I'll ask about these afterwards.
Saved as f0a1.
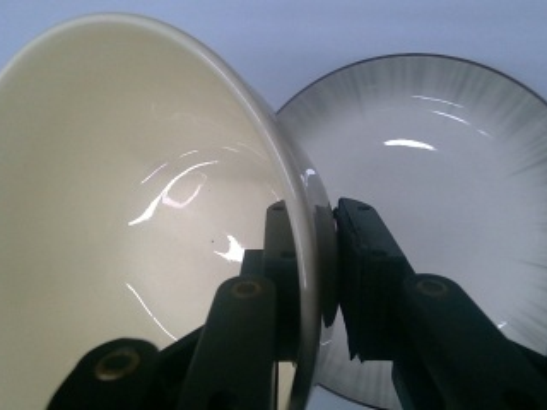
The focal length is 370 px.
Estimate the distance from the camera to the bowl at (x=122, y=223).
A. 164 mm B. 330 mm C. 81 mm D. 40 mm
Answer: A
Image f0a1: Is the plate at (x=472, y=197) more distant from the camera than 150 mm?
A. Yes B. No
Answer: A
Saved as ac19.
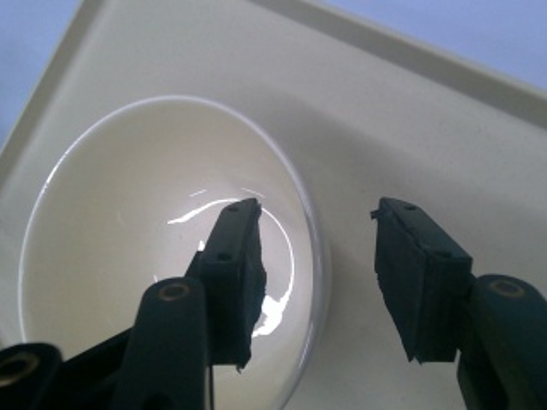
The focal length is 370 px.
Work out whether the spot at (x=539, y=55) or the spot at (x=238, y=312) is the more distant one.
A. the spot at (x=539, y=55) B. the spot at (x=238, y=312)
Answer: A
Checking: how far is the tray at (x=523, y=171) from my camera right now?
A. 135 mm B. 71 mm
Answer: A
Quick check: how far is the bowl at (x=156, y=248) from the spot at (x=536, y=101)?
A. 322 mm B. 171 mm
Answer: B
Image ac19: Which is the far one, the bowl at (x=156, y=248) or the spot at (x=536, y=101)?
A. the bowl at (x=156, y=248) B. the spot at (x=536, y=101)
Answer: A
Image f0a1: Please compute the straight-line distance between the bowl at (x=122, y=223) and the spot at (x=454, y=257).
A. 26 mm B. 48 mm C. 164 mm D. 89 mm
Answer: C
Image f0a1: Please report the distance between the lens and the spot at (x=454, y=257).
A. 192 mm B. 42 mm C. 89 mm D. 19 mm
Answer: A
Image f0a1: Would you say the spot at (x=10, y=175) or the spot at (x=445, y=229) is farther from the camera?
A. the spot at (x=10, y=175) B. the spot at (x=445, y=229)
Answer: B
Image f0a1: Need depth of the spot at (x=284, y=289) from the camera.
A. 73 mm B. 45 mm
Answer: A
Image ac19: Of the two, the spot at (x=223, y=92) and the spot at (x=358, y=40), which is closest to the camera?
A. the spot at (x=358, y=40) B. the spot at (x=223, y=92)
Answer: A
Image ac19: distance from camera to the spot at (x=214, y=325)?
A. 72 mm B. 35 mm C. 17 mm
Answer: A
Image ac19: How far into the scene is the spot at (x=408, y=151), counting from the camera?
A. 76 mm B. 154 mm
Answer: B
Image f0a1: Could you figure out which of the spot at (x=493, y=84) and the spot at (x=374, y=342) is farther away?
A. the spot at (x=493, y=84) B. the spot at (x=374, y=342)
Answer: A
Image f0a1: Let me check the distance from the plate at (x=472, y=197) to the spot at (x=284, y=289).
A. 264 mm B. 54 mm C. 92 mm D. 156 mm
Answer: D
